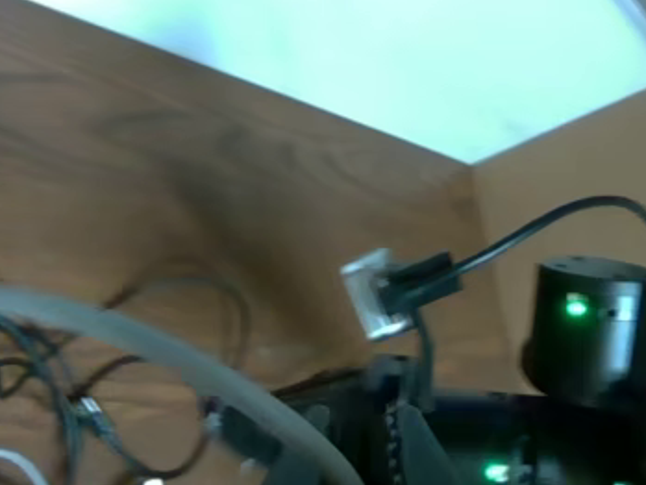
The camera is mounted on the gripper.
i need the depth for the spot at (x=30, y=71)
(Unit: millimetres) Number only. 501
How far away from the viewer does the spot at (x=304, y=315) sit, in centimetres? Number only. 65.1
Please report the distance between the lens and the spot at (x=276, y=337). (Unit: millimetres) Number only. 614
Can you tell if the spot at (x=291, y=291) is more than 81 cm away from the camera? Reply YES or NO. NO
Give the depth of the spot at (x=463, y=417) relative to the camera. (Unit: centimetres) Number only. 28.3
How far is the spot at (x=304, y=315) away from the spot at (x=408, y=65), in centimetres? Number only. 32.1
